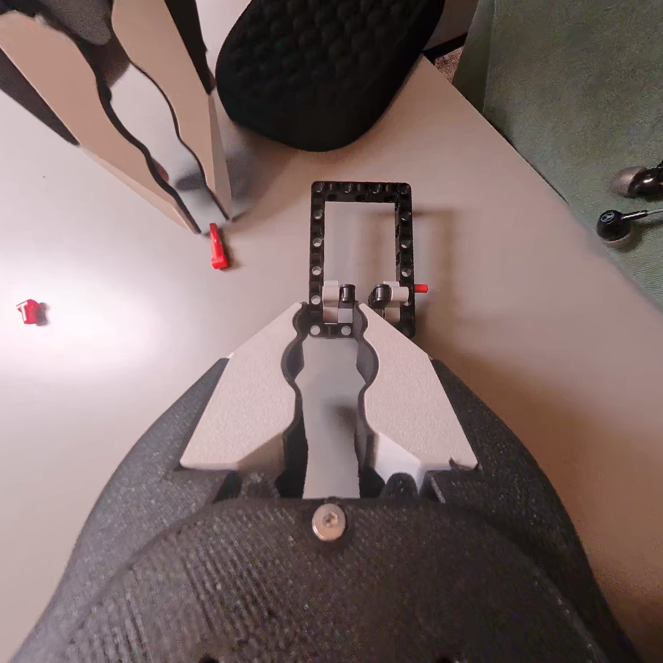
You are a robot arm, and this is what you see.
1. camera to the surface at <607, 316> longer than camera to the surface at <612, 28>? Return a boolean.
True
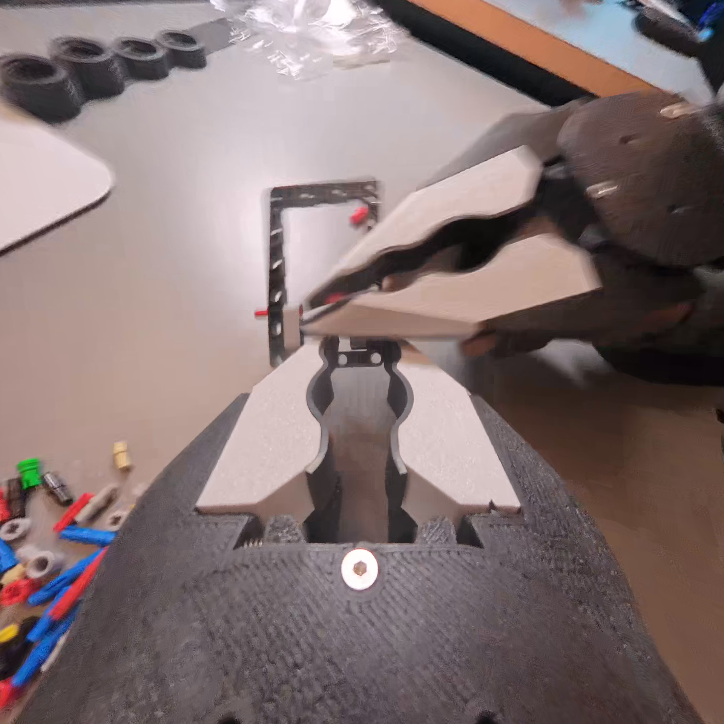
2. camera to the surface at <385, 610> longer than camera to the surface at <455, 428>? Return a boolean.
False
